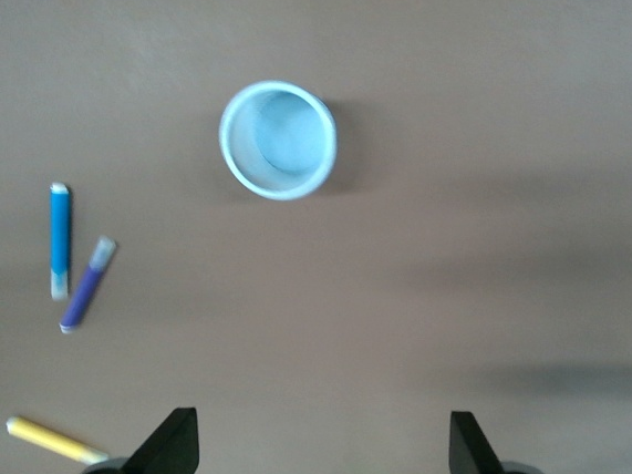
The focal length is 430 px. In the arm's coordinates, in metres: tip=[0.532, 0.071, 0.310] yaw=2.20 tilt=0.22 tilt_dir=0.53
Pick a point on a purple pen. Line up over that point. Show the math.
Purple pen: at (87, 285)
Going straight down, the gripper lands at: (350, 222)
Error right in the picture ~ -0.301 m
Error up in the picture ~ -0.068 m
Picture right, in the arm's axes = (cos(yaw), sin(yaw)) = (cos(2.20), sin(2.20)) = (-0.589, 0.808)
Picture up, in the arm's axes = (-sin(yaw), cos(yaw)) = (-0.808, -0.589)
Move = error right * picture right + error up * picture up = -0.301 * (-0.589, 0.808) + (-0.068) * (-0.808, -0.589) = (0.232, -0.203) m
Goal = tip + move = (0.532, 0.071) + (0.232, -0.203) = (0.764, -0.132) m
Length of the move = sqrt(0.232**2 + (-0.203)**2) = 0.308 m
Lined up before the move (within 0.02 m)? 0.308 >= 0.02, so no
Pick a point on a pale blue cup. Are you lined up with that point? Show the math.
Pale blue cup: at (278, 140)
Going straight down, the gripper lands at: (350, 222)
Error right in the picture ~ -0.071 m
Error up in the picture ~ 0.088 m
Picture right, in the arm's axes = (cos(yaw), sin(yaw)) = (cos(2.20), sin(2.20)) = (-0.589, 0.808)
Picture up, in the arm's axes = (-sin(yaw), cos(yaw)) = (-0.808, -0.589)
Move = error right * picture right + error up * picture up = -0.071 * (-0.589, 0.808) + 0.088 * (-0.808, -0.589) = (-0.029, -0.109) m
Goal = tip + move = (0.532, 0.071) + (-0.029, -0.109) = (0.503, -0.038) m
Length of the move = sqrt((-0.029)**2 + (-0.109)**2) = 0.113 m
Lined up (within 0.02 m)? 0.113 >= 0.02, so no
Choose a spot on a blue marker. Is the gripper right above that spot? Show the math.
Blue marker: at (61, 239)
Going straight down, the gripper lands at: (350, 222)
Error right in the picture ~ -0.318 m
Error up in the picture ~ -0.014 m
Picture right, in the arm's axes = (cos(yaw), sin(yaw)) = (cos(2.20), sin(2.20)) = (-0.589, 0.808)
Picture up, in the arm's axes = (-sin(yaw), cos(yaw)) = (-0.808, -0.589)
Move = error right * picture right + error up * picture up = -0.318 * (-0.589, 0.808) + (-0.014) * (-0.808, -0.589) = (0.199, -0.249) m
Goal = tip + move = (0.532, 0.071) + (0.199, -0.249) = (0.731, -0.178) m
Length of the move = sqrt(0.199**2 + (-0.249)**2) = 0.319 m
Lined up (within 0.02 m)? 0.319 >= 0.02, so no
